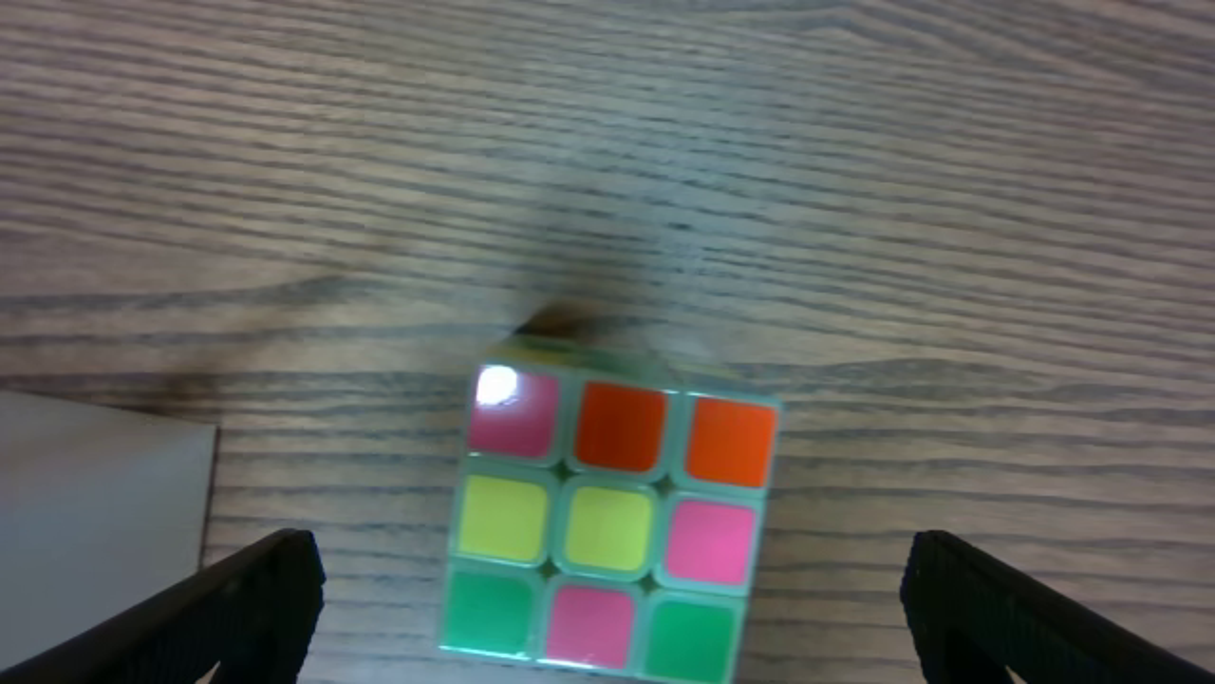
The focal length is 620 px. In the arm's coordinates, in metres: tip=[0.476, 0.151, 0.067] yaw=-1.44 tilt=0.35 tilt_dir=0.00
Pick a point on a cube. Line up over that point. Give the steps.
Cube: at (621, 437)
Where the gripper would land: (597, 528)
Offset right in the image ≈ 0.004 m
Offset up in the image ≈ 0.017 m
Image right, in the arm's axes = (cos(yaw), sin(yaw)) = (cos(-1.44), sin(-1.44)) = (0.130, -0.991)
Image up, in the arm's axes = (-sin(yaw), cos(yaw)) = (0.991, 0.130)
Move = offset right × image right + offset up × image up = 0.004 × (0.130, -0.991) + 0.017 × (0.991, 0.130) = (0.017, -0.002) m
New position = tip + move = (0.476, 0.151) + (0.017, -0.002) = (0.493, 0.149) m
Length of the move = √(0.017² + (-0.002)²) = 0.017 m
Lined up before moving (within 0.02 m)? 0.017 < 0.02, so yes
